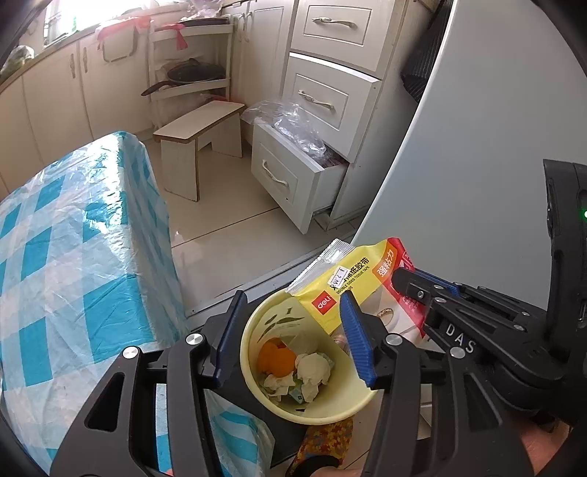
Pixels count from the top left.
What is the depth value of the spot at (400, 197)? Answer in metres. Looks like 0.281m.
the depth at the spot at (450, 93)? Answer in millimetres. I'd say 161mm.
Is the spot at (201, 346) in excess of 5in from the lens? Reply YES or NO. NO
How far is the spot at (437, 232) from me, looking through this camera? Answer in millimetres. I'd estimate 253mm.
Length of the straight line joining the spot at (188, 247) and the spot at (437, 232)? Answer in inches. The distance is about 25.9in.
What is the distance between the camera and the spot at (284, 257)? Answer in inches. Roughly 27.2in from the viewpoint.
